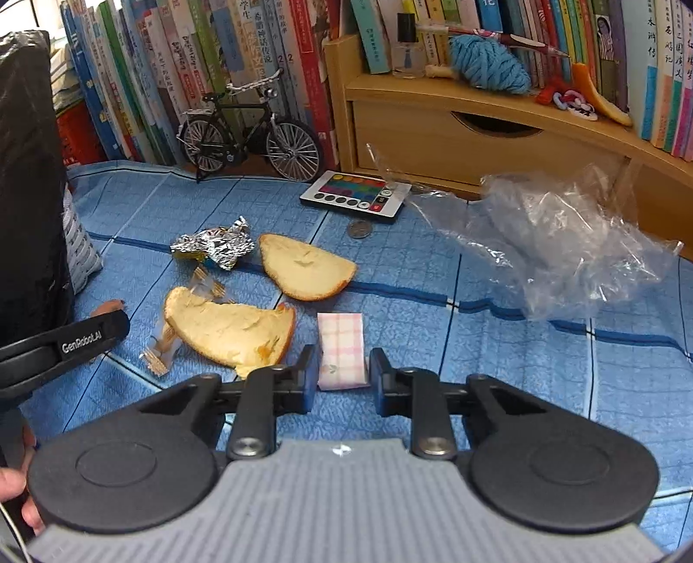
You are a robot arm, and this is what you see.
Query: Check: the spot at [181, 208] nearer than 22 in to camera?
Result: Yes.
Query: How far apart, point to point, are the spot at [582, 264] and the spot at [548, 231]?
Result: Roughly 1.2 in.
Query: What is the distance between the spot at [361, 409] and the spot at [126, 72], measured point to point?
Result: Roughly 17.2 in.
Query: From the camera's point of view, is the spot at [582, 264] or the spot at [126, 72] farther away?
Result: The spot at [126, 72].
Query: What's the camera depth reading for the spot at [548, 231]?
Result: Roughly 6.2 in.
